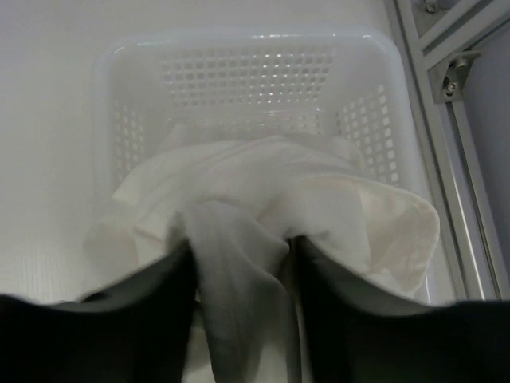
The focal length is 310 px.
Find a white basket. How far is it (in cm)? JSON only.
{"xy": [323, 80], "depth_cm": 32.7}
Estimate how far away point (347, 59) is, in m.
0.296
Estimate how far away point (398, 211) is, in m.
0.167
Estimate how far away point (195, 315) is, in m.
0.117
